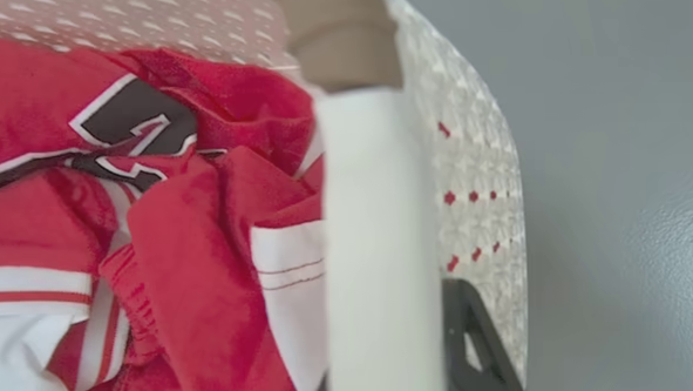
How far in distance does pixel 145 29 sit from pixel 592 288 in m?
0.222

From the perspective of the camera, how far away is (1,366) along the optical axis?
182mm

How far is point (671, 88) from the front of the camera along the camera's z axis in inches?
10.50

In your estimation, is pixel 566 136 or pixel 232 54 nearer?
pixel 232 54

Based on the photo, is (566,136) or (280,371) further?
(566,136)

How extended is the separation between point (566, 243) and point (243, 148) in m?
0.174

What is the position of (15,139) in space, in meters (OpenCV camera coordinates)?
(-0.101, -0.017, 0.185)

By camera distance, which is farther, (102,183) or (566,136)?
(566,136)

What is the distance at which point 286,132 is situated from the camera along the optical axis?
19.9 cm

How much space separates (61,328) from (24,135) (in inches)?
2.39

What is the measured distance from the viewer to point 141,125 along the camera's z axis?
19.4 cm

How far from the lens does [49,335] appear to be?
18.4 centimetres

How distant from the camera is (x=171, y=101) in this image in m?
0.193

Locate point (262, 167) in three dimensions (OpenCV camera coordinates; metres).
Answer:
(-0.025, -0.008, 0.179)

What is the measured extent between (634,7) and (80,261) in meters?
0.260

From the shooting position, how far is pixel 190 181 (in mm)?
175

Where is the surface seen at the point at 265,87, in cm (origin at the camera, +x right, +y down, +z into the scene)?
(-2.7, -3.6, 20.3)

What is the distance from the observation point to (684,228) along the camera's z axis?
0.846ft

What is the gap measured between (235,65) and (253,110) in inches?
0.63

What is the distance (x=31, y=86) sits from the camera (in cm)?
18.3

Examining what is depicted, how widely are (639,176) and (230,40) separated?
0.197 meters
